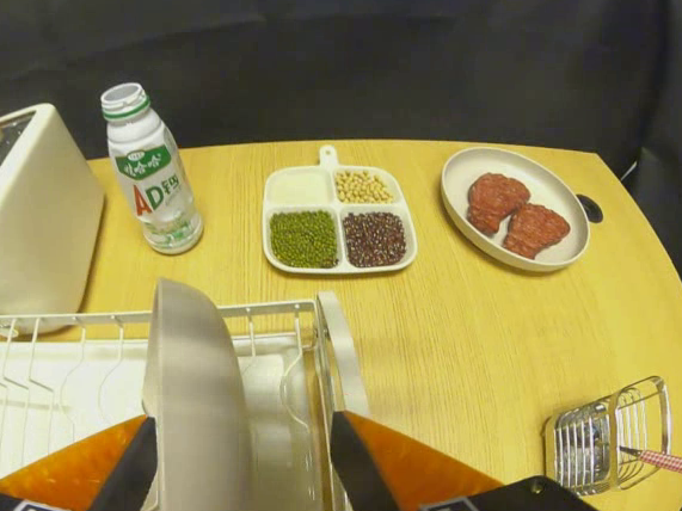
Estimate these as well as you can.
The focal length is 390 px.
From the lens, the surface at [539, 449] is about 28.6 cm away.
Between the surface at [213, 196] and the surface at [122, 186], the more distant from the lens is the surface at [213, 196].
Of the surface at [44, 493] and the surface at [1, 289], the one with the larger depth is the surface at [1, 289].
How much farther the surface at [440, 145] is than the surface at [437, 319] from the camera: 19.4 cm.
As the crow flies, the surface at [437, 319] to the surface at [213, 196] is 30.0 cm.
The estimated distance from the surface at [440, 145] to the surface at [539, 449] is 47.5 cm.
